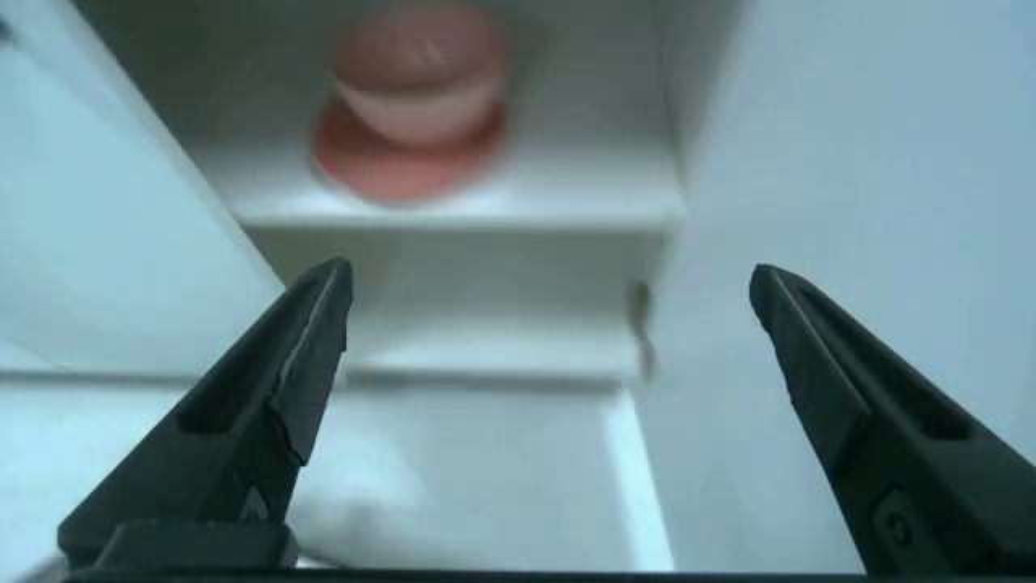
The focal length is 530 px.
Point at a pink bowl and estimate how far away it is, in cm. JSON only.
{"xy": [418, 67], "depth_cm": 48.8}
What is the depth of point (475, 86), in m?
0.414
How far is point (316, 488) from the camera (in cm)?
71.8
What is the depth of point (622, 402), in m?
0.770
